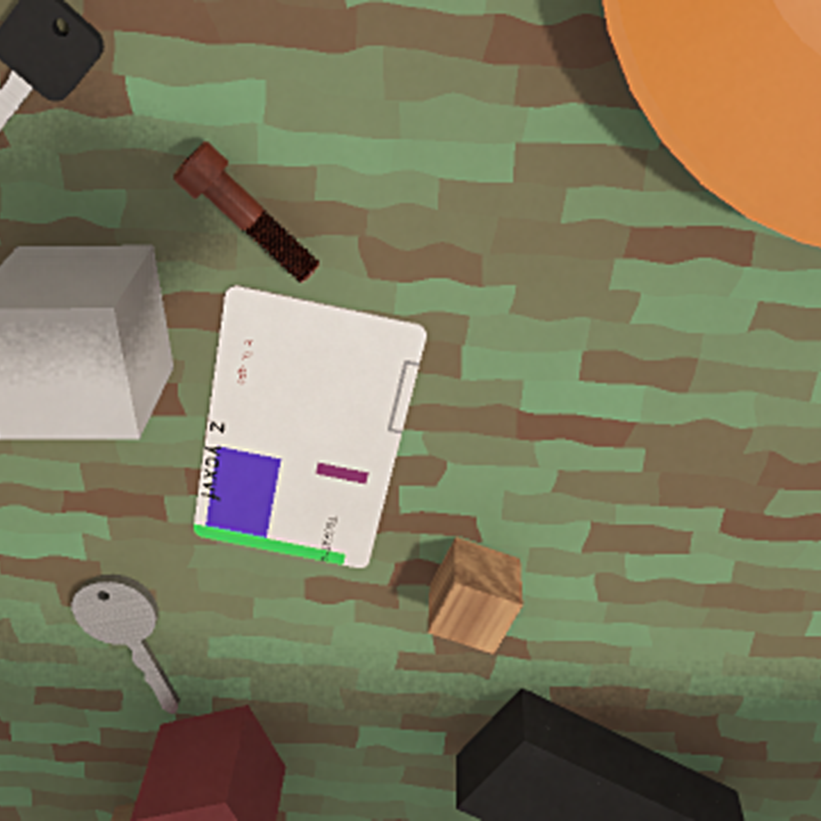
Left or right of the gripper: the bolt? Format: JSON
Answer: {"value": "left"}
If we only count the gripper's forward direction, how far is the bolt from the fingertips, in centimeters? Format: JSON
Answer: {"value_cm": 16.6}
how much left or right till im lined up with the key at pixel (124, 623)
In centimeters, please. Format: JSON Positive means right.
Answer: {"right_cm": -8.6}
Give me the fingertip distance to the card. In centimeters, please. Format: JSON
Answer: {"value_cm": 19.2}
